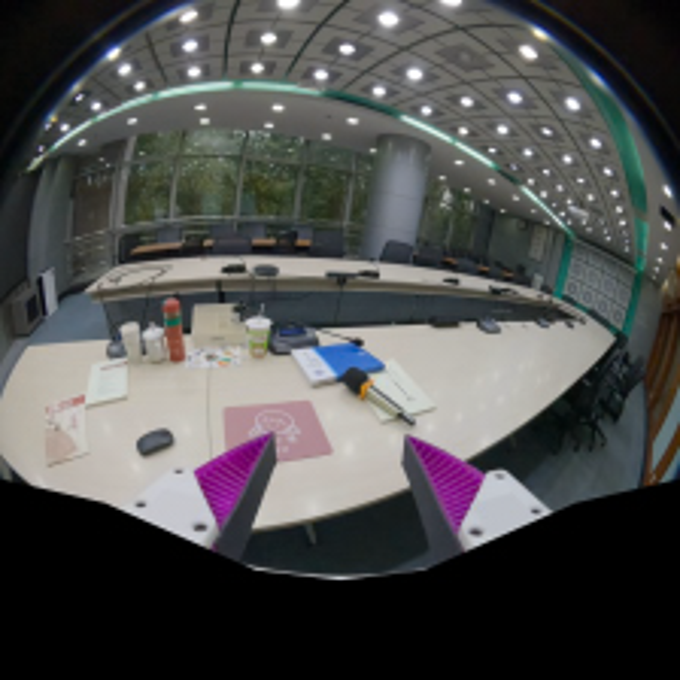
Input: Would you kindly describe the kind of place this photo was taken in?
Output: It looks like a large conference room with big windows, a round column and many ceiling lights.
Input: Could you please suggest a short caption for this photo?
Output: Gripper facing a cluttered meeting table
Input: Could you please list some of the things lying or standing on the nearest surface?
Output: There is a dark mouse, a reddish-pink mat, a microphone, a blue folder, some papers, a cup and several bottles.
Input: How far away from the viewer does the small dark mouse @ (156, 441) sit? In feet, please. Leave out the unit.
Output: 1.6
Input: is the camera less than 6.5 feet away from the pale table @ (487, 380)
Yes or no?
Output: yes
